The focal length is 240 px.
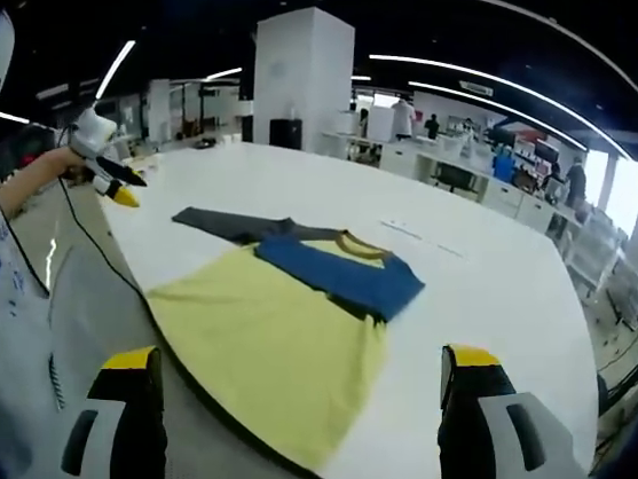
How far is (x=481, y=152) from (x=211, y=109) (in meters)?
6.277

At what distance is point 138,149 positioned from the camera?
431.1 centimetres

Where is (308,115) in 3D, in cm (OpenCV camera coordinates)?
(-10.8, -155.8, 276.0)

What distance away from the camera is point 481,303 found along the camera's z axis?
1.316 feet

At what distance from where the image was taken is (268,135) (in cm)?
317.4

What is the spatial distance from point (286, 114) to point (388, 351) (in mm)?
3198

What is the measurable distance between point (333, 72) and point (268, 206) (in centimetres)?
304.4

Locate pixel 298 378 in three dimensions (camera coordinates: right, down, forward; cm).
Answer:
(-2.3, 16.9, 26.0)

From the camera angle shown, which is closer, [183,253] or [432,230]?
[183,253]

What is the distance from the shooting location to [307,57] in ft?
7.886

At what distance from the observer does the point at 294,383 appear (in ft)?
0.834

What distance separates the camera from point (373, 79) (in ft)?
18.688

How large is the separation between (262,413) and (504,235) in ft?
3.009

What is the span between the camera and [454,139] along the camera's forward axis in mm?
2006

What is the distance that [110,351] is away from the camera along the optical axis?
22.7 centimetres

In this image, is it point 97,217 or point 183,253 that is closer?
point 183,253

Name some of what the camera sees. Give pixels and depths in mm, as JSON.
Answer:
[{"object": "hem", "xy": [282, 428], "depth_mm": 201}]

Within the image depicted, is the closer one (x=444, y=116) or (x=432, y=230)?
(x=432, y=230)
